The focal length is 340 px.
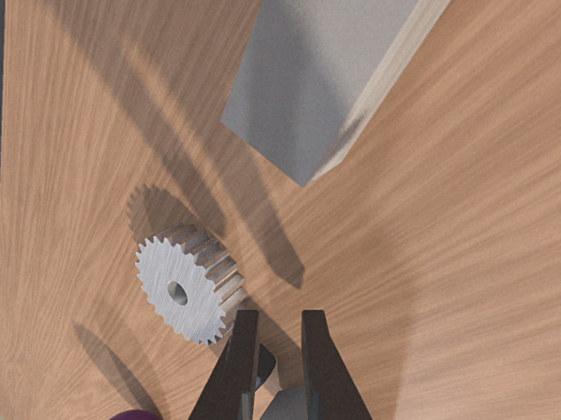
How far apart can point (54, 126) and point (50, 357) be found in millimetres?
318

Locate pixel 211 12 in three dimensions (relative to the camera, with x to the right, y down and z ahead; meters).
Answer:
(-0.022, -0.062, 0.106)

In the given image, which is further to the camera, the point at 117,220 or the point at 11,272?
the point at 11,272

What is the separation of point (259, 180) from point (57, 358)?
1.241 ft

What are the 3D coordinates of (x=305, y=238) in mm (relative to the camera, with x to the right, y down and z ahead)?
(9, 10, 120)

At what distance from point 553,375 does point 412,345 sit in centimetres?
3.7

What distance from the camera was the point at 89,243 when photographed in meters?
0.215

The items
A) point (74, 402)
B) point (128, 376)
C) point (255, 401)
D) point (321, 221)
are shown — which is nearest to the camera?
point (321, 221)

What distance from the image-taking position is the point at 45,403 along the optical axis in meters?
0.498

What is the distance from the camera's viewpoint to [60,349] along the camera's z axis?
343 mm

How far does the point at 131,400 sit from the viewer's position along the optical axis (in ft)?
0.933

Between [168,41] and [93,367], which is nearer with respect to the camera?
[168,41]

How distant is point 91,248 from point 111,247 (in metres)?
0.026

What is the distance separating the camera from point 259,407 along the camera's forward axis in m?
0.179

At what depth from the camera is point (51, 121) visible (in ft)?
0.603

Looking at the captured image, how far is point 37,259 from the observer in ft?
0.917

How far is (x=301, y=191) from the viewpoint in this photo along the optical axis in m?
0.113
